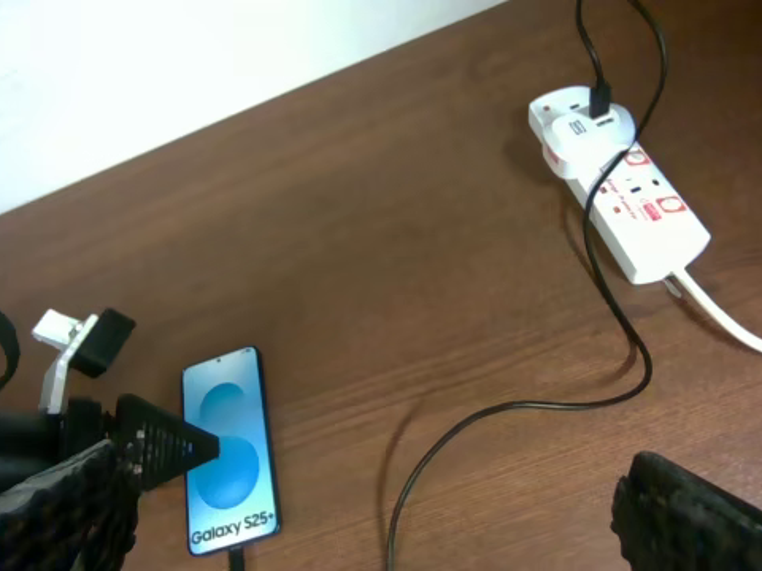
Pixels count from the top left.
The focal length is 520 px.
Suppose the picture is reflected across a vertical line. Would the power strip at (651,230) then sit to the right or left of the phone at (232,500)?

left

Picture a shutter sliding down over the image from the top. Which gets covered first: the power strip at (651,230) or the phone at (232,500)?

the power strip

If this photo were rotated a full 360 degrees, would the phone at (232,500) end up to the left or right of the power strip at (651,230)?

left

